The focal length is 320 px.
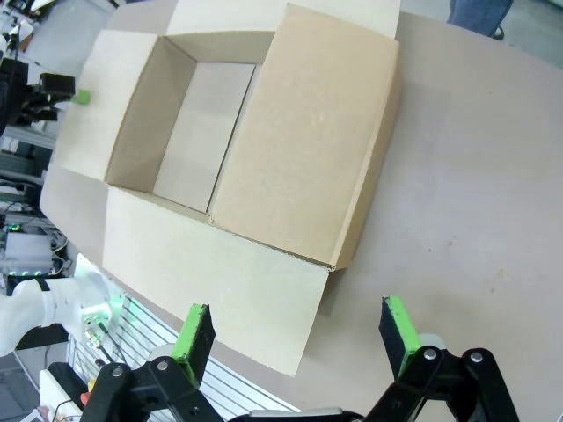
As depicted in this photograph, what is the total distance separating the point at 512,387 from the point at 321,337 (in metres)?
0.272

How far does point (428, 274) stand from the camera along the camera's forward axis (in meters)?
0.350

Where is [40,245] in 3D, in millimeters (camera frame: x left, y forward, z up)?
(1694, 1770, -191)

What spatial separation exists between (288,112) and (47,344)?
2.259 metres

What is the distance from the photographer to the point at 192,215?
0.379 m

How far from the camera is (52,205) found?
65.5cm

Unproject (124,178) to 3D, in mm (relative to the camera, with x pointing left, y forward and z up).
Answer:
(246, 453, 63)

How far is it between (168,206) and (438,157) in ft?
1.163

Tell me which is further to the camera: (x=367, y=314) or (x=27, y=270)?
(x=27, y=270)

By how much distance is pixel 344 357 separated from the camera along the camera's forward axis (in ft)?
1.240

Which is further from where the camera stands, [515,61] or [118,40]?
[118,40]

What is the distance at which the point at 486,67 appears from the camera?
1.093 feet

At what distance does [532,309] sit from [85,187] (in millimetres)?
813

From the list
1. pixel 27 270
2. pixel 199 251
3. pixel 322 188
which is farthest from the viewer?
pixel 27 270

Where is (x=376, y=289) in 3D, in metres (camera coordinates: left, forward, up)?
(-0.114, 0.372, -0.087)

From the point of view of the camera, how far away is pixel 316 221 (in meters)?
0.288

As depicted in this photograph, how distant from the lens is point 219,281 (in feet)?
1.136

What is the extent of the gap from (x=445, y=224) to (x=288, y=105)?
22.9cm

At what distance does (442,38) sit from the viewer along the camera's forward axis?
358 millimetres

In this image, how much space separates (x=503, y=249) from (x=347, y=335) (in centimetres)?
22.3

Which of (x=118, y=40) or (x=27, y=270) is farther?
(x=27, y=270)

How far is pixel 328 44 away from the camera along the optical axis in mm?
278

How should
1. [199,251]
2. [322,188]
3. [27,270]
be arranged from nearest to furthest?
1. [322,188]
2. [199,251]
3. [27,270]
